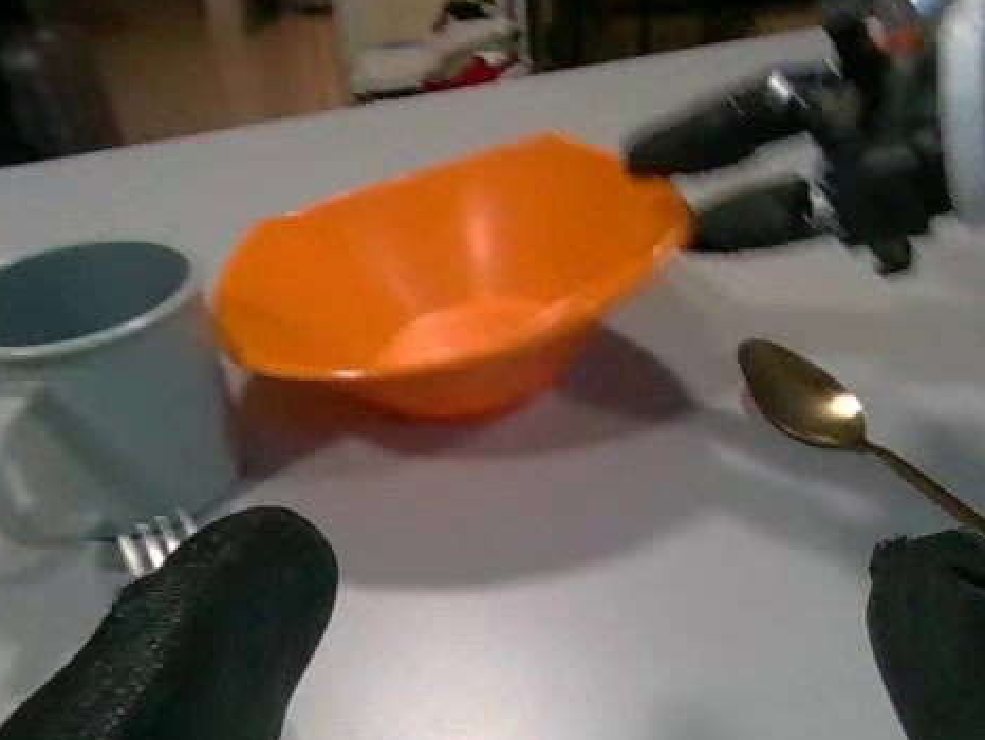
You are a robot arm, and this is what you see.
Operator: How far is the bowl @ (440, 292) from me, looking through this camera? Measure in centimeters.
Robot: It's about 39.0 cm away.
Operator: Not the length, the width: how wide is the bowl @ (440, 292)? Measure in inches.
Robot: Best guess: 6.6 in.
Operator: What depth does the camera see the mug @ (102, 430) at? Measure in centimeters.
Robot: About 26.7 cm from the camera.
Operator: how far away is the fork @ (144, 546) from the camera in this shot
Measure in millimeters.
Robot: Around 289 mm.
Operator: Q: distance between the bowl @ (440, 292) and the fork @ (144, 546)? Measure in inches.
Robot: That's roughly 6.8 in.
